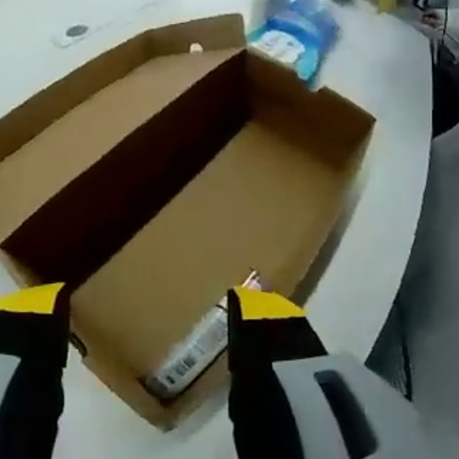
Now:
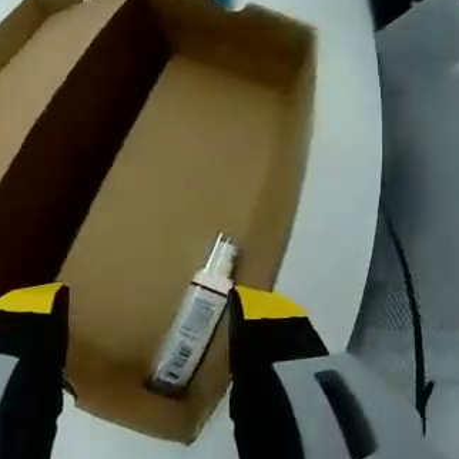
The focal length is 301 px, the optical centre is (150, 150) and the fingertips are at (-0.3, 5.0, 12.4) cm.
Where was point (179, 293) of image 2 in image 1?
[202, 312]
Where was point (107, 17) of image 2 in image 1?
[205, 71]
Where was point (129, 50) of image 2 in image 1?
[216, 104]
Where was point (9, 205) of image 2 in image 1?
[70, 204]
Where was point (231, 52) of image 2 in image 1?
[300, 125]
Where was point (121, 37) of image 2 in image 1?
[213, 91]
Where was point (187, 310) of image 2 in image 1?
[204, 328]
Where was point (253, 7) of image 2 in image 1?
[326, 91]
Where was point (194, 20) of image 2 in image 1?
[276, 92]
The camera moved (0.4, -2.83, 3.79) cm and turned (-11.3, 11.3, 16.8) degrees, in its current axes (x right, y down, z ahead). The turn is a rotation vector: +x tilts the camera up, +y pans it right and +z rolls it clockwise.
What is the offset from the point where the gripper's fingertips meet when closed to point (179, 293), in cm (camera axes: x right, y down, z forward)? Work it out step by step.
Match in image 1: (202, 312)
Lens distortion: too large to triangulate
Estimated depth ≈ 20.3 cm
Right of the camera ≈ 2.1 cm
Down from the camera ≈ 10.5 cm
From the fingertips = (right, down, depth) - fingertips = (2.1, 10.5, 20.3) - (-0.3, 5.0, 12.4) = (2.4, 5.5, 7.9) cm
Would closing now pinch that exact spot? no
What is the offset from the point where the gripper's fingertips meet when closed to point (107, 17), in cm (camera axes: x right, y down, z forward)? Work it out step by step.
Match in image 1: (205, 71)
Lens distortion: too large to triangulate
Estimated depth ≈ 21.2 cm
Right of the camera ≈ -3.3 cm
Down from the camera ≈ -10.1 cm
From the fingertips = (right, down, depth) - fingertips = (-3.3, -10.1, 21.2) - (-0.3, 5.0, 12.4) = (-3.0, -15.1, 8.8) cm
Would closing now pinch that exact spot? no
